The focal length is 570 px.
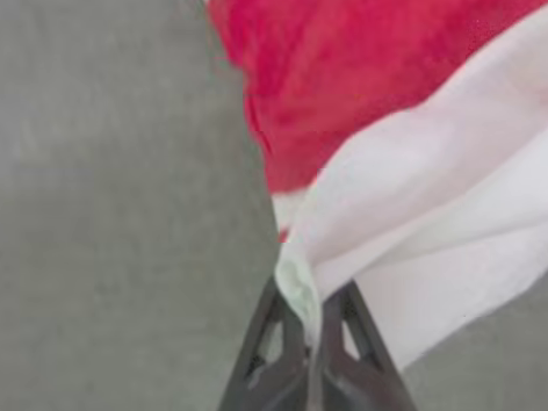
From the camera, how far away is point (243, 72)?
17.7 cm

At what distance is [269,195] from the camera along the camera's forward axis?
178 mm

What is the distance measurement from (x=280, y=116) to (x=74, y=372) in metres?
0.11

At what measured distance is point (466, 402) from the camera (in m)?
0.18

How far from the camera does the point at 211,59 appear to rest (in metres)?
0.18

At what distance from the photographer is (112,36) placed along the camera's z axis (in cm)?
18.3

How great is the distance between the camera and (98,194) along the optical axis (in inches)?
7.27

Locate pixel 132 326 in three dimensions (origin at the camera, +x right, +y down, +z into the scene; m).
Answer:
(-0.045, 0.039, 0.187)

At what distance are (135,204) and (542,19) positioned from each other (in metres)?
0.13

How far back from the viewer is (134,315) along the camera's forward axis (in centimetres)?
18.6

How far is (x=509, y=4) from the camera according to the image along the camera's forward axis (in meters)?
0.16

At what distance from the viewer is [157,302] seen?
18.5cm

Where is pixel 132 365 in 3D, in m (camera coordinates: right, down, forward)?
(-0.046, 0.051, 0.188)

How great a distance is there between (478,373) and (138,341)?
109 mm

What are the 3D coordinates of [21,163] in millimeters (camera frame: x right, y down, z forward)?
(-81, -14, 188)

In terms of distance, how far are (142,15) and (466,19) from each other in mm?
99

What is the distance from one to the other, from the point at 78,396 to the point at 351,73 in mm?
135

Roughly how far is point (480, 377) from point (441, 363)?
13 mm
